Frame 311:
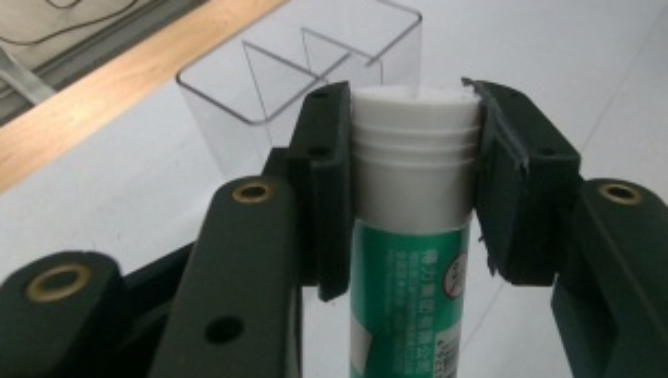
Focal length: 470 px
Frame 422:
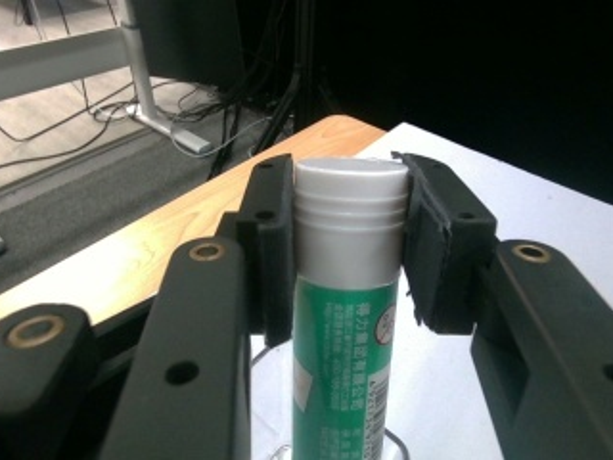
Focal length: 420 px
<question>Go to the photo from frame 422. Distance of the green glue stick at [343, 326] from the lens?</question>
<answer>Approx. 10.3 centimeters</answer>
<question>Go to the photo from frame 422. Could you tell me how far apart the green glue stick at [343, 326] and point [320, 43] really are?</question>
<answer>Approx. 139.9 centimeters</answer>
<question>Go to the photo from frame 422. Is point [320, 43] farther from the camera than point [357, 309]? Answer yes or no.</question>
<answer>Yes</answer>
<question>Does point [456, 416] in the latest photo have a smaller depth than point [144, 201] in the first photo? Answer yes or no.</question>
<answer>Yes</answer>
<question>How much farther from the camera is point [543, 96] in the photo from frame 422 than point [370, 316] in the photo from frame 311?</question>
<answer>85.2 centimeters</answer>
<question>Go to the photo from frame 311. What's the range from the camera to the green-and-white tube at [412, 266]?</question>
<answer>Approx. 10.2 centimeters</answer>
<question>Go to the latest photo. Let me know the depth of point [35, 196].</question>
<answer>Approx. 137.2 centimeters</answer>
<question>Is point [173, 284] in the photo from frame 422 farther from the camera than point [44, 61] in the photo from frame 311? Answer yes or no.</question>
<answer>No</answer>
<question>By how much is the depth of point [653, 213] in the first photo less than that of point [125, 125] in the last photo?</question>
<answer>165.9 centimeters</answer>
